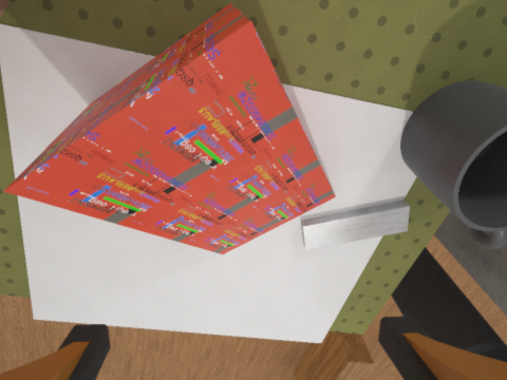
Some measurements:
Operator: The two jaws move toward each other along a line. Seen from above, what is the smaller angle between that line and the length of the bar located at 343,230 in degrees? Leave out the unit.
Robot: 11
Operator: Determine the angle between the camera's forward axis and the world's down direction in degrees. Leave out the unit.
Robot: 32
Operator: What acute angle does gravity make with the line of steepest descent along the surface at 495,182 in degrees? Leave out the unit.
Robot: 2
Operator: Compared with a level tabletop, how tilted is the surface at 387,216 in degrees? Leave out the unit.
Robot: 1
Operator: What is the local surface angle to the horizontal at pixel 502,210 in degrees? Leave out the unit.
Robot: 90
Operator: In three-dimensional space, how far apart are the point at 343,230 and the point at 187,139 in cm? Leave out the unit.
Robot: 20.4
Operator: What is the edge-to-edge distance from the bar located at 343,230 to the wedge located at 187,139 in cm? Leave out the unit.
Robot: 0.5
